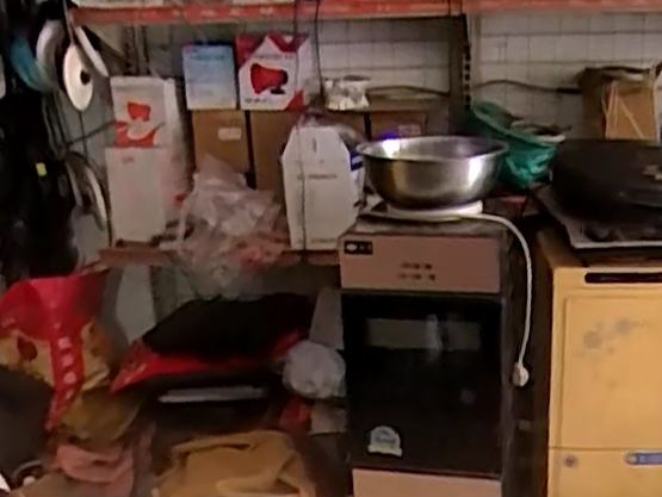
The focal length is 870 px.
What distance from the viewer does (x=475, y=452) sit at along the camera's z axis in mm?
1780

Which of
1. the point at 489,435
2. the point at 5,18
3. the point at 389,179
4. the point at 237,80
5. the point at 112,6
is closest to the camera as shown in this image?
the point at 389,179

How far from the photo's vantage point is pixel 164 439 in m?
2.18

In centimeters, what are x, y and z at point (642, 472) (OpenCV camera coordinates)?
(62.8, 45.3, 167.7)

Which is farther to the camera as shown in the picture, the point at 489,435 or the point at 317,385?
the point at 317,385

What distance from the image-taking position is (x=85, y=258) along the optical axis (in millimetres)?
2455

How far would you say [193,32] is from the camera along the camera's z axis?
2118 millimetres

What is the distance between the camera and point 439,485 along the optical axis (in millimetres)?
1639

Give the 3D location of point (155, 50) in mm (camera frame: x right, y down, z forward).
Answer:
(-419, -478, 2189)

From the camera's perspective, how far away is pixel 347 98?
6.839ft

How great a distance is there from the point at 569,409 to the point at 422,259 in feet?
1.53

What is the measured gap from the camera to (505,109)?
6.444ft

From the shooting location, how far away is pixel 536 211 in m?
1.77

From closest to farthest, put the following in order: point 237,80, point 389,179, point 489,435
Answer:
point 389,179, point 489,435, point 237,80

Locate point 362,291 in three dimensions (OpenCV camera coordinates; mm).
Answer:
(57, 78, 1562)

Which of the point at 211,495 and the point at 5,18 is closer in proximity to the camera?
the point at 211,495

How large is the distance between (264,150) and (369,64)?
32.5 cm

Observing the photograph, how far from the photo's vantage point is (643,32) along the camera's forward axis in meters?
1.67

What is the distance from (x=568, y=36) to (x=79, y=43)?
1137 mm

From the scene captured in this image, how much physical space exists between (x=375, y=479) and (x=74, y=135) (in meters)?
1.23

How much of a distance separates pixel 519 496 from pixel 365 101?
994 millimetres

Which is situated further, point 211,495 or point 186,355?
point 186,355

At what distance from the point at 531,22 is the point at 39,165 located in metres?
1.36
